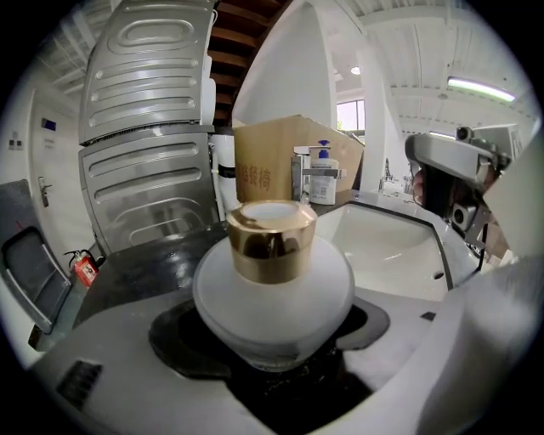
the surface at column 297, row 124 depth (from camera) - 34.6 cm
lens-to-surface at column 162, row 151 distance - 32.9 cm
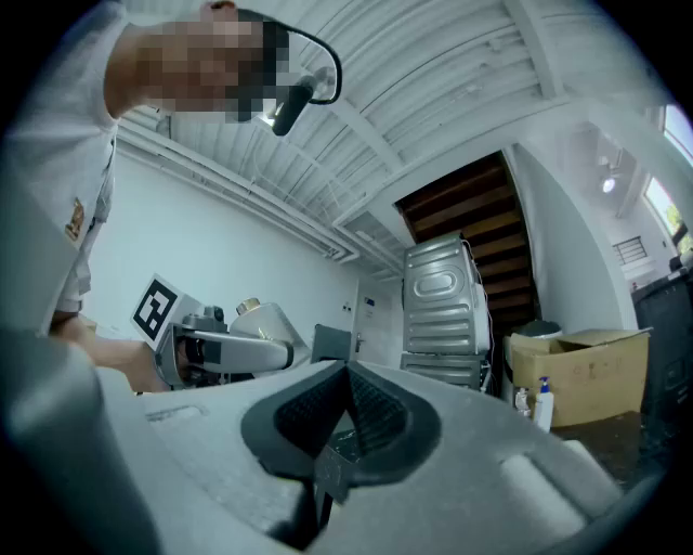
the surface at column 227, row 257 depth (from camera) - 169.3 cm
lens-to-surface at column 310, row 165 distance - 163.4 cm
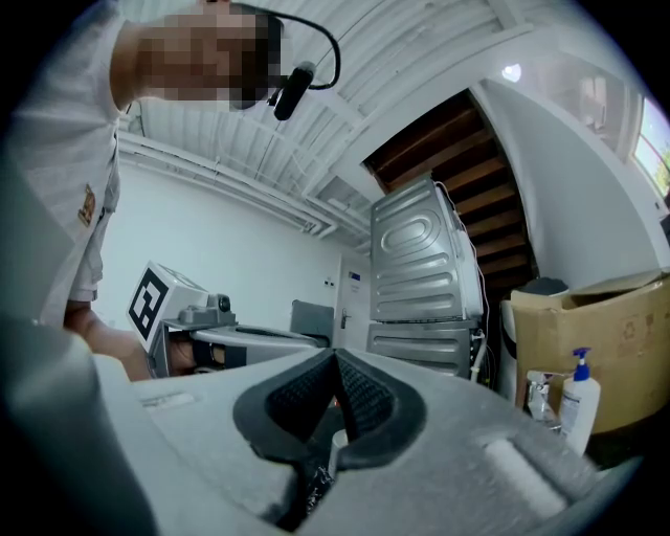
the surface at column 286, row 326 depth (from camera) - 194.2 cm
lens-to-surface at column 221, row 318 distance - 14.4 cm
